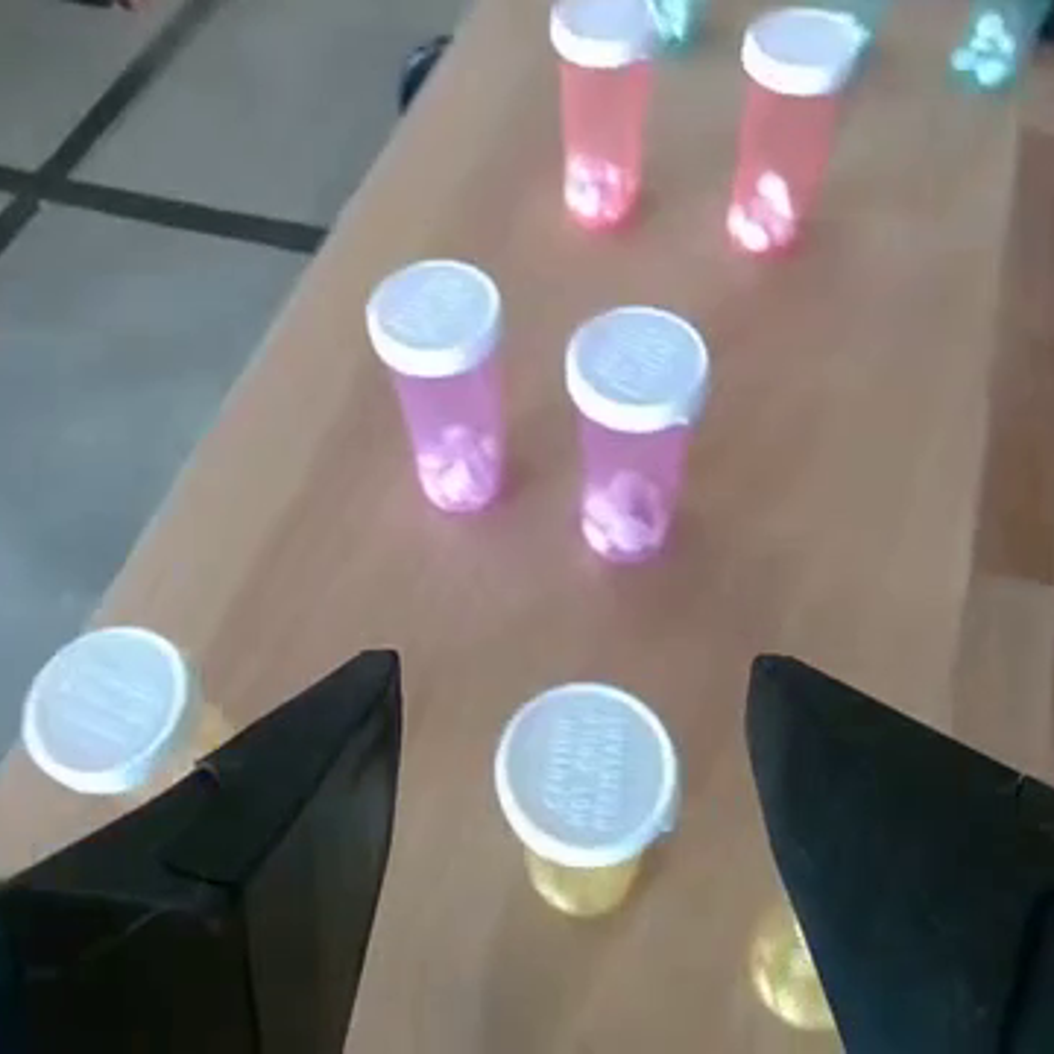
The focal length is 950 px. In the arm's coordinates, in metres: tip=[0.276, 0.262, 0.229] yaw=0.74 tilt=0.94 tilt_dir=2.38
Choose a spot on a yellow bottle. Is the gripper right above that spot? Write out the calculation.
Yellow bottle: at (587, 797)
Going straight down, the gripper lands at: (598, 790)
Offset right in the picture ≈ -0.001 m
Offset up in the picture ≈ -0.001 m
Picture right, in the arm's axes = (cos(yaw), sin(yaw)) = (cos(0.74), sin(0.74)) = (0.738, 0.674)
Picture up, in the arm's axes = (-sin(yaw), cos(yaw)) = (-0.674, 0.738)
Move = offset right × picture right + offset up × picture up = -0.001 × (0.738, 0.674) + (-0.001) × (-0.674, 0.738) = (0.000, -0.001) m
New position = tip + move = (0.276, 0.262) + (0.000, -0.001) = (0.276, 0.261) m
Length of the move = √(0.000² + (-0.001)²) = 0.001 m
Lined up (within 0.02 m)? 0.001 < 0.02, so yes
